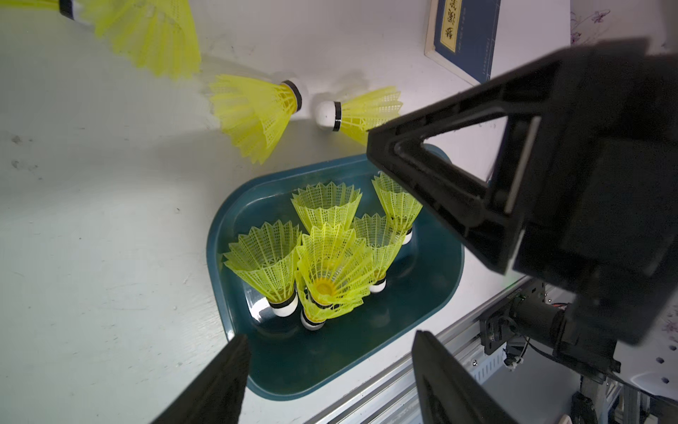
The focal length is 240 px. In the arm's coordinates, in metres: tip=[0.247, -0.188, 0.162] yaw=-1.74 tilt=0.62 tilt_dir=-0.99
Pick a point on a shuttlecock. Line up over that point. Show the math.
Shuttlecock: at (272, 278)
Going straight down, the gripper lands at: (276, 274)
Offset right in the picture ~ -0.002 m
Offset up in the picture ~ -0.004 m
Picture right, in the arm's axes = (cos(yaw), sin(yaw)) = (cos(-1.74), sin(-1.74)) = (-0.168, -0.986)
Picture up, in the arm's axes = (-sin(yaw), cos(yaw)) = (0.986, -0.168)
Move = offset right * picture right + offset up * picture up = -0.002 * (-0.168, -0.986) + (-0.004) * (0.986, -0.168) = (-0.004, 0.003) m
Goal = tip + move = (0.247, -0.188) + (-0.004, 0.003) = (0.243, -0.185) m
Distance to move = sqrt((-0.004)**2 + 0.003**2) = 0.005 m
Lined up to begin with (within 0.02 m)? 0.005 < 0.02, so yes
